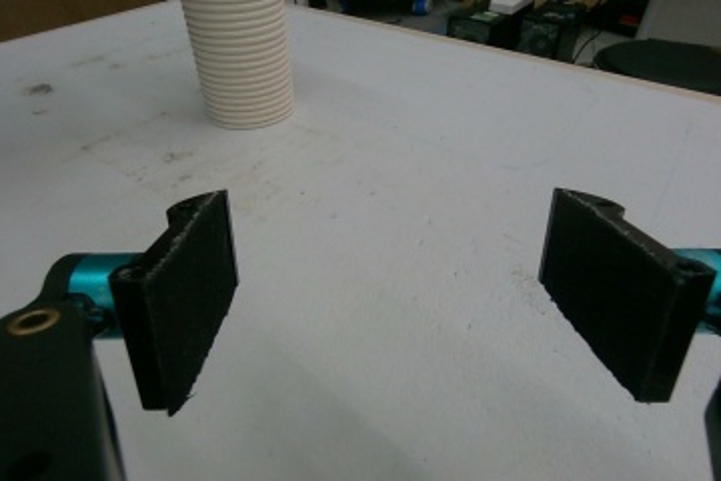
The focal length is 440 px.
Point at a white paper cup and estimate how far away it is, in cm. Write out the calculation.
Pixel: (237, 27)
Endpoints: (196, 66), (287, 56)
Apparent size = √((287 - 196)² + (66 - 56)²) = 92 px
Real size ≈ 6.8 cm
Depth = focal length · real size / apparent size = 440 · 6.8 / 92 = 32.5 cm
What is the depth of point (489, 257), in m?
0.23
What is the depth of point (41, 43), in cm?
50.9
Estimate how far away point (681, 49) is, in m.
1.04
